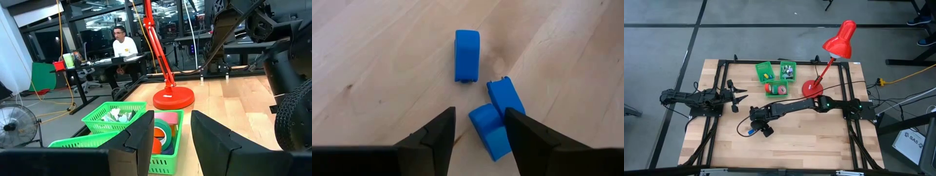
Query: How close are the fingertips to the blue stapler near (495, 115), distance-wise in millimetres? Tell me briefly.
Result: The Euclidean distance from the gripper fingertips to the blue stapler near (495, 115) is 8 mm.
